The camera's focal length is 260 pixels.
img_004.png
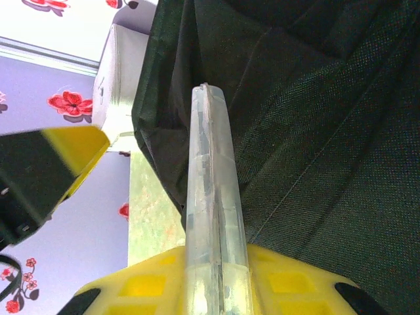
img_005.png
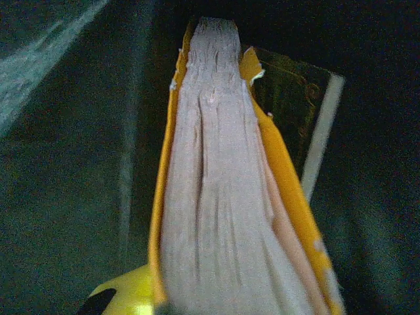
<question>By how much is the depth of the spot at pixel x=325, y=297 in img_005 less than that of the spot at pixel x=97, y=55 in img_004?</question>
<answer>0.635 m</answer>
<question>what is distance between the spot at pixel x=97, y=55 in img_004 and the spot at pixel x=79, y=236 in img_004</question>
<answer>approx. 0.484 m</answer>
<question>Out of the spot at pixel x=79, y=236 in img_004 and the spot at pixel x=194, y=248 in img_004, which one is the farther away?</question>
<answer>the spot at pixel x=79, y=236 in img_004</answer>
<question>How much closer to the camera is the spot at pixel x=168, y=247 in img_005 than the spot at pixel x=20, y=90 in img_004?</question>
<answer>0.582 m</answer>
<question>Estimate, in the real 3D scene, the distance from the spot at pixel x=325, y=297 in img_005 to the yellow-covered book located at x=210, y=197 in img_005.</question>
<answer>approx. 0.035 m</answer>
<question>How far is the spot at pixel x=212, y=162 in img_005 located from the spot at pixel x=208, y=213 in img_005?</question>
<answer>approx. 0.014 m</answer>
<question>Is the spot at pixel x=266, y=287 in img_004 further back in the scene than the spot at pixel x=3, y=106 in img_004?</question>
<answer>no</answer>
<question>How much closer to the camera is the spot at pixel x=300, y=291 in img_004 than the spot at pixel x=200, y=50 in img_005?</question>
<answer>0.026 m</answer>
